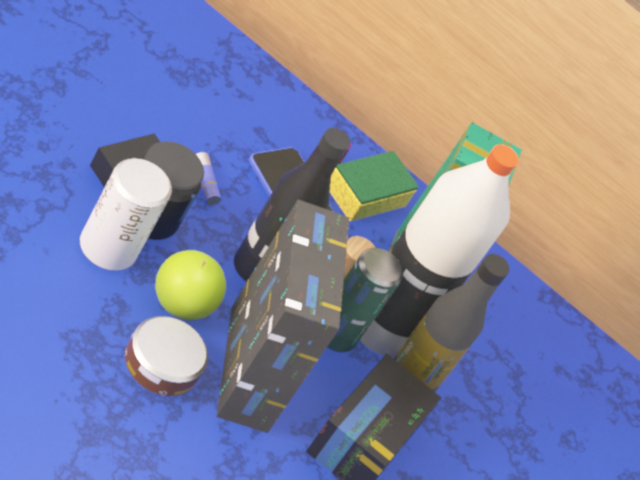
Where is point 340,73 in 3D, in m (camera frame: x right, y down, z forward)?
(0.028, -0.225, 2.916)

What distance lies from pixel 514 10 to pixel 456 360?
556 millimetres

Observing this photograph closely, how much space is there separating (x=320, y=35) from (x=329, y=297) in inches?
30.65

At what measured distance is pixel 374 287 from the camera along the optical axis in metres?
2.335

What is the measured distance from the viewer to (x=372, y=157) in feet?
8.487

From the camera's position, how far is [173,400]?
2292 mm

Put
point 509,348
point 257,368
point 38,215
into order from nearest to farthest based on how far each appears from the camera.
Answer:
point 257,368 < point 38,215 < point 509,348

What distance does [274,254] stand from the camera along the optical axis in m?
2.288

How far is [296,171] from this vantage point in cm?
233.8

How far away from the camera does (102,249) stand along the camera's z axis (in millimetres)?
2341

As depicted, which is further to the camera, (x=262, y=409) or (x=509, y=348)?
(x=509, y=348)

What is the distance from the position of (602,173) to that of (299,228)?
0.650 m

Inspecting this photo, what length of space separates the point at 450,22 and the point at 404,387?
619 millimetres

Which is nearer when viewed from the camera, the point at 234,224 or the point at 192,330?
the point at 192,330

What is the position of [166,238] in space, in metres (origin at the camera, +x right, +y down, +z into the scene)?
(-0.172, -0.002, 2.422)

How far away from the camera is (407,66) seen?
2847 mm

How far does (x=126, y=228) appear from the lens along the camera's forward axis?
2.310 m
